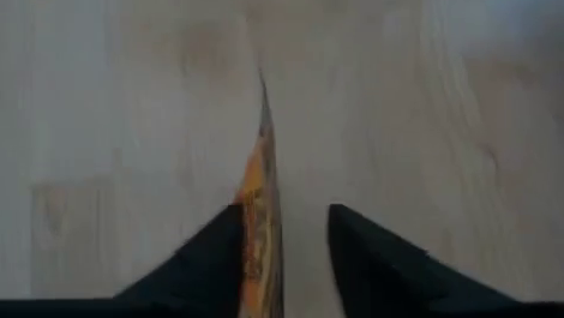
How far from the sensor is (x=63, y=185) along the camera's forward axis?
204mm

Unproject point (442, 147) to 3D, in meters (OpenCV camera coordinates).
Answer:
(0.092, -0.007, 0.233)

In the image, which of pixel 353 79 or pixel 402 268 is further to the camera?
pixel 353 79

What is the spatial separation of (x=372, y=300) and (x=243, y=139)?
0.505 ft

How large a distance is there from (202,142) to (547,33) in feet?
0.766

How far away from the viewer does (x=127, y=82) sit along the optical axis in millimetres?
224

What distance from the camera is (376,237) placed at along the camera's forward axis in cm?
8.5

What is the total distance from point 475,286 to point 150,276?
53mm

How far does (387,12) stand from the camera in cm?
25.5

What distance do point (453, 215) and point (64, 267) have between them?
21.0 cm

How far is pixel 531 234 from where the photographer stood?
0.734 ft

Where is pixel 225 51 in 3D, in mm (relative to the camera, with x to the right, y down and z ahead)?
(-35, -66, 236)

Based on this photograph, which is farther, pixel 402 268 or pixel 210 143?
pixel 210 143

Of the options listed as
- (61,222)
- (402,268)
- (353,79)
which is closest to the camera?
(402,268)

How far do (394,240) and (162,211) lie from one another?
0.496 ft

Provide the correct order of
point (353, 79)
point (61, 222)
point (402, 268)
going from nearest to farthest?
1. point (402, 268)
2. point (61, 222)
3. point (353, 79)

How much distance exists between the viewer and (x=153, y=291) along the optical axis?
5.9cm

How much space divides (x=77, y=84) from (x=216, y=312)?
0.202m

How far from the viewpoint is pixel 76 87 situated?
0.722 ft

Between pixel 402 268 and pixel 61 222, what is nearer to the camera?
pixel 402 268

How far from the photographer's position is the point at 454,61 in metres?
0.250

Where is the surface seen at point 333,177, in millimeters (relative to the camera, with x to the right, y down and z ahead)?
(28, 10, 221)

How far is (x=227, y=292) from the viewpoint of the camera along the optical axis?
0.075m
